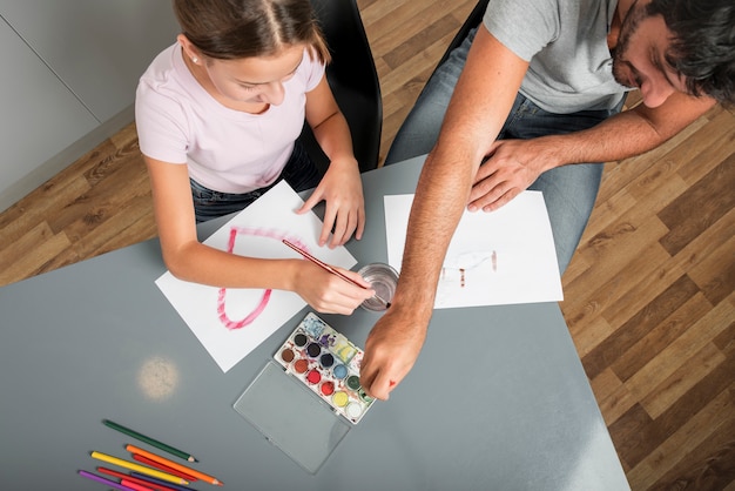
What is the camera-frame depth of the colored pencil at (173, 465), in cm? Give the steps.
Edges: (125, 446), (222, 485)
Actual span across the view ≈ 16.2 cm
Span in the image = sqrt((222 - 125)^2 + (485 - 446)^2) = 105 px
Focal length ≈ 540 px
Depth = focal length * actual span / span in the image = 540 * 16.2 / 105 = 83.3 cm
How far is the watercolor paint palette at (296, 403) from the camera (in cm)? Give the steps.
Edges: (352, 342), (270, 442)
Actual span across the view ≈ 20.8 cm
Span in the image = sqrt((352 - 270)^2 + (442 - 342)^2) = 129 px
Depth = focal length * actual span / span in the image = 540 * 20.8 / 129 = 87.1 cm
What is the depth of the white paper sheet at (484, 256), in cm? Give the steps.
Edges: (387, 250), (555, 250)
Actual span across the view ≈ 29.7 cm
Span in the image = 555 - 387 = 168 px
Depth = focal length * actual span / span in the image = 540 * 29.7 / 168 = 95.5 cm
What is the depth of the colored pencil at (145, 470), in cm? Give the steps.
Edges: (90, 453), (188, 483)
Actual span across the view ≈ 15.9 cm
Span in the image = sqrt((188 - 90)^2 + (483 - 453)^2) = 102 px
Depth = focal length * actual span / span in the image = 540 * 15.9 / 102 = 84.2 cm
